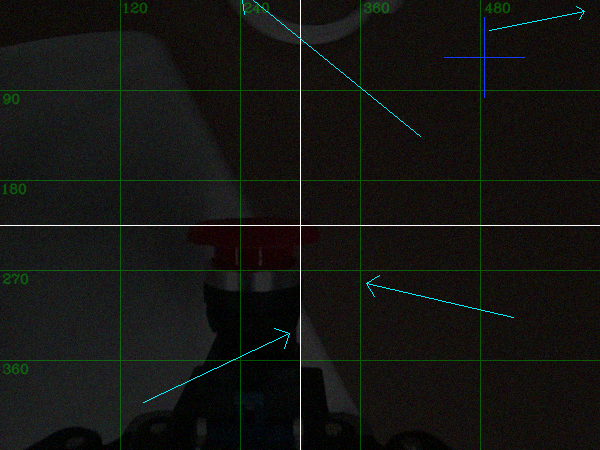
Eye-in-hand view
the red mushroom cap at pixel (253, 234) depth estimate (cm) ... 12.7
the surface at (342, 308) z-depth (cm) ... 42.7
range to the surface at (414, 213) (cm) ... 44.3
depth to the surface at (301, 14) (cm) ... 42.6
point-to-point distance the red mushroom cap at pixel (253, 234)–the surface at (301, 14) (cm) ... 36.0
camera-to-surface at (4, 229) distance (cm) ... 24.4
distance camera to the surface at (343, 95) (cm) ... 43.2
